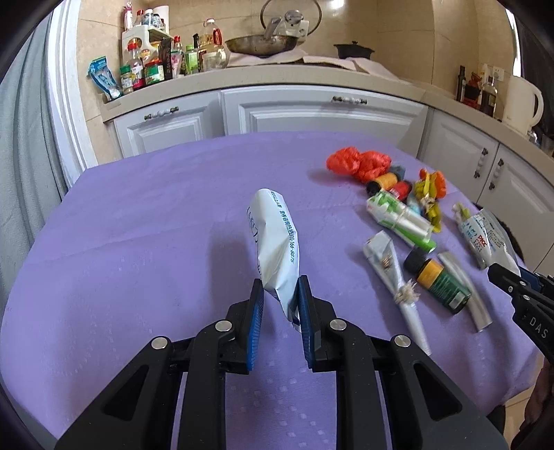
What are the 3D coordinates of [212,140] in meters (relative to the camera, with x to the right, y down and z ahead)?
(-0.145, -0.196, 0.407)

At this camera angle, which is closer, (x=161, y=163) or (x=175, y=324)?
(x=175, y=324)

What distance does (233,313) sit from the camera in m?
0.091

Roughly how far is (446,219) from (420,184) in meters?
0.060

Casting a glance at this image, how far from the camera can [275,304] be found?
0.486 feet

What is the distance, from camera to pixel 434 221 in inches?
7.98

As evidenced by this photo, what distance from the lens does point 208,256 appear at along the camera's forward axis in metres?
0.182

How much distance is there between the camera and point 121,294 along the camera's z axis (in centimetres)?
14.6

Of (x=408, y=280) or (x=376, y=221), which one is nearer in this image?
(x=408, y=280)

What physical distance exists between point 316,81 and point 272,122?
0.658ft

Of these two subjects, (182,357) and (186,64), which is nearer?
(182,357)

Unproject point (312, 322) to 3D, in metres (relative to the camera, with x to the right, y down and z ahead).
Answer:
(0.013, 0.037, 0.081)

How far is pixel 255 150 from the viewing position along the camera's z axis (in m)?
0.365

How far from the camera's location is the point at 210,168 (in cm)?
31.6

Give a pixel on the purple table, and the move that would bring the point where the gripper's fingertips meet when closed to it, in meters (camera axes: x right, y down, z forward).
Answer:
(138,242), offset (-0.154, -0.024, 0.064)

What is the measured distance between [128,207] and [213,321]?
22.2 cm

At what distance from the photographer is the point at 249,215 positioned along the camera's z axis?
0.154 m

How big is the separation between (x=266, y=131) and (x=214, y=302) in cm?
58.0
